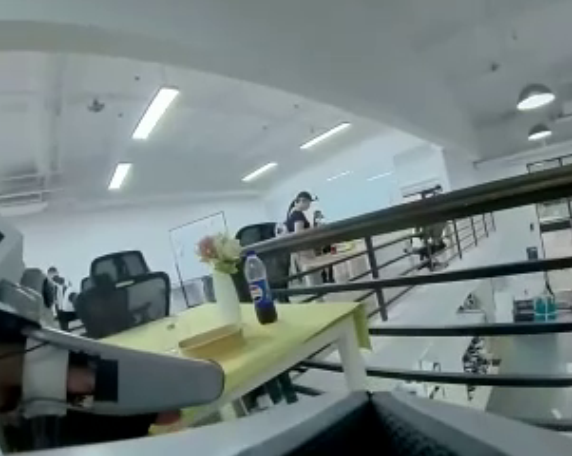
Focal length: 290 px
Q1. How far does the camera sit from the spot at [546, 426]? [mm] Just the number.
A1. 499

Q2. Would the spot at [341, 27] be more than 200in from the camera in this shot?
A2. No

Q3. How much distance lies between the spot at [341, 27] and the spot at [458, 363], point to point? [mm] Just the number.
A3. 4301

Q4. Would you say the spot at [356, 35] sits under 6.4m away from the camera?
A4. Yes

